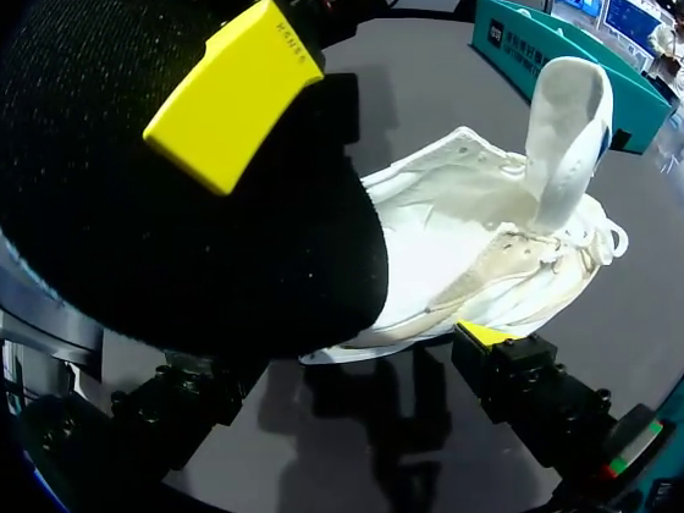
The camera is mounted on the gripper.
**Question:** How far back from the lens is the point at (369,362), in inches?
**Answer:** Approx. 6.9 inches

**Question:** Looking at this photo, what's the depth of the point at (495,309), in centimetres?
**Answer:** Approx. 11.5 centimetres

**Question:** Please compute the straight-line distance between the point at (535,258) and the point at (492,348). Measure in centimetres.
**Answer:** Approx. 4.8 centimetres

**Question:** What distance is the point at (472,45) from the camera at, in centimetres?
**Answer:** Approx. 38.7 centimetres

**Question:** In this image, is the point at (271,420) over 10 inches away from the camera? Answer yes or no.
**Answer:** No

